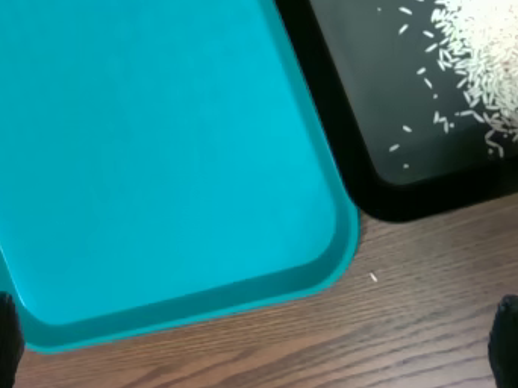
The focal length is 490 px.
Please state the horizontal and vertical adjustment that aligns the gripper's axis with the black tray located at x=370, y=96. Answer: Right: 6.5 centimetres, down: 2.2 centimetres.
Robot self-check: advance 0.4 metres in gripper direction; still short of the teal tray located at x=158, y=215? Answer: Nope.
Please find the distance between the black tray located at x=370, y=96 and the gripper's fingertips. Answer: Approximately 20.4 centimetres.
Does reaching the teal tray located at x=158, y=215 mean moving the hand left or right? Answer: Left.
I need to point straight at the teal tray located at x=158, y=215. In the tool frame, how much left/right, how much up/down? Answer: Left: 6.7 centimetres, down: 11.7 centimetres.
